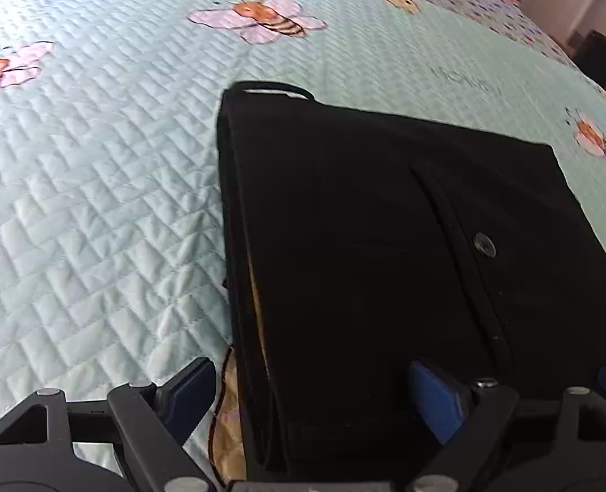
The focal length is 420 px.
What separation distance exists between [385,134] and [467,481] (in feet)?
0.683

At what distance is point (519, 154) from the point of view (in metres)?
0.306

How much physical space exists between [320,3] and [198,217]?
0.474 m

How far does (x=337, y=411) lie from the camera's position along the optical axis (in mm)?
122

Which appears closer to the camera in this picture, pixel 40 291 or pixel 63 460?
pixel 63 460

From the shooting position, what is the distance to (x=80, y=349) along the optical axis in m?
0.177

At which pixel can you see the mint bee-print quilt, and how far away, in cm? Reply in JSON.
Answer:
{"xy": [33, 218], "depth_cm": 21.3}

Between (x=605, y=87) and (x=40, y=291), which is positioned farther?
(x=605, y=87)

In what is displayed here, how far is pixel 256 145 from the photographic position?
0.632ft

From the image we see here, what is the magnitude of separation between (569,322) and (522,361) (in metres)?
0.061

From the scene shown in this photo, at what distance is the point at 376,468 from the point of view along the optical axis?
0.119 meters

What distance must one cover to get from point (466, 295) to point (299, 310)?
8.2cm

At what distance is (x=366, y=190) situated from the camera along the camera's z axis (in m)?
0.197

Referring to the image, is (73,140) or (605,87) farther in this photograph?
(605,87)

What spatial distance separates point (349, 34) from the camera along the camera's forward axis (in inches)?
19.73

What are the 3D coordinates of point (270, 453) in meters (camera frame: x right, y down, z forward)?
(-0.011, 0.066, 0.123)

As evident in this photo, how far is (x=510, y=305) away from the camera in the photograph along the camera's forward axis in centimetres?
18.6

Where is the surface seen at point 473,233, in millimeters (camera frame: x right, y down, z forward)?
(89, -7, 209)
